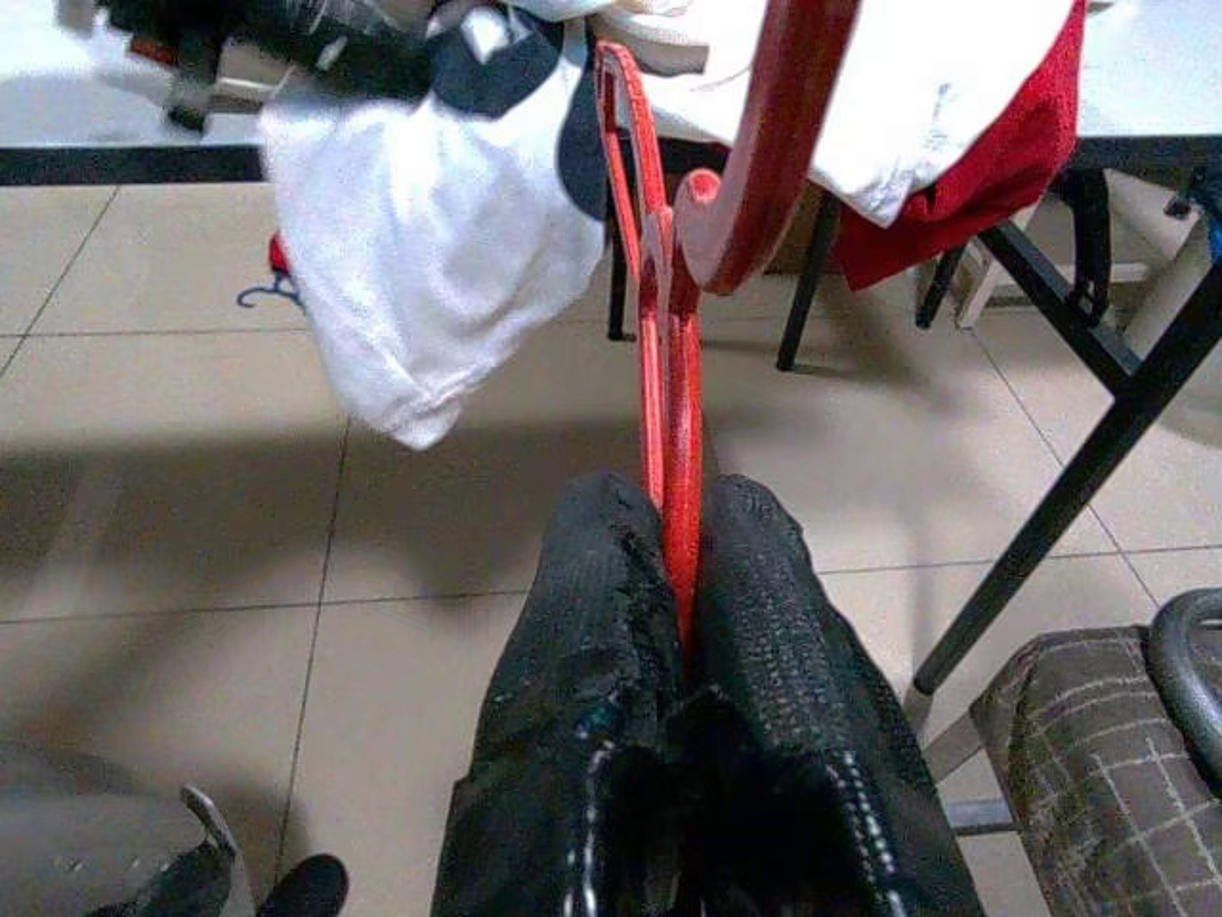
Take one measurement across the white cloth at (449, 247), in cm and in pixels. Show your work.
Physical span ≈ 12.7 cm
Endpoints: (301, 286), (586, 212)
Apparent span = √((586 - 301)² + (286 - 212)²) = 294 px
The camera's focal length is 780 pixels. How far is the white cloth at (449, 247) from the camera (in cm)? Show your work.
Distance from the camera = focal length · physical span / apparent span = 780 · 12.7 / 294 = 33.7 cm
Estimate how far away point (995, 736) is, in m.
0.546
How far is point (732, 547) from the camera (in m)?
0.074
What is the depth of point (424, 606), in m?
1.021
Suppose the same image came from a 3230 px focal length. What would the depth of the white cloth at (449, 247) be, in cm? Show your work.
Distance from the camera = focal length · physical span / apparent span = 3230 · 12.7 / 294 = 139.5 cm
